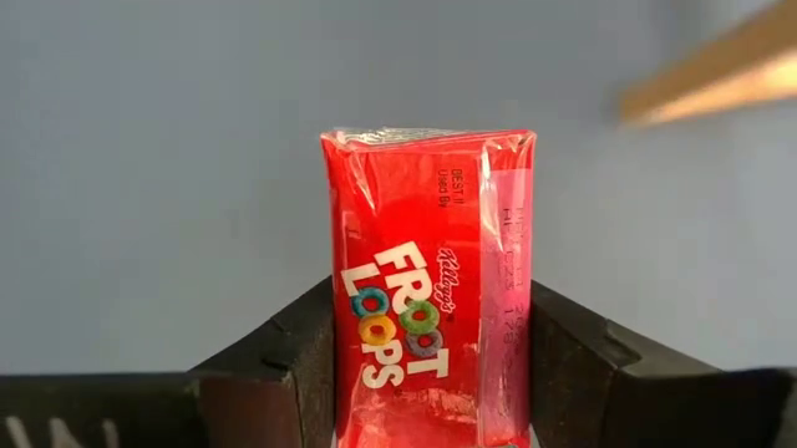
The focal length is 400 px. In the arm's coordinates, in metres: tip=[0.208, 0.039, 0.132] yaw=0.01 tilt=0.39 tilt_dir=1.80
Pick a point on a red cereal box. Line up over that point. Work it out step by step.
Red cereal box: at (430, 186)
Spot straight below the gripper: (433, 291)
Error right in the picture ≈ -0.001 m
Error up in the picture ≈ 0.025 m
Picture right, in the arm's axes = (cos(yaw), sin(yaw)) = (cos(0.01), sin(0.01)) = (1.000, 0.010)
Picture up, in the arm's axes = (-sin(yaw), cos(yaw)) = (-0.010, 1.000)
Move = error right * picture right + error up * picture up = -0.001 * (1.000, 0.010) + 0.025 * (-0.010, 1.000) = (-0.001, 0.025) m
New position = tip + move = (0.208, 0.039) + (-0.001, 0.025) = (0.207, 0.064) m
Distance to move = sqrt((-0.001)^2 + 0.025^2) = 0.025 m
Lined up before moving (within 0.02 m)? 0.025 >= 0.02, so no
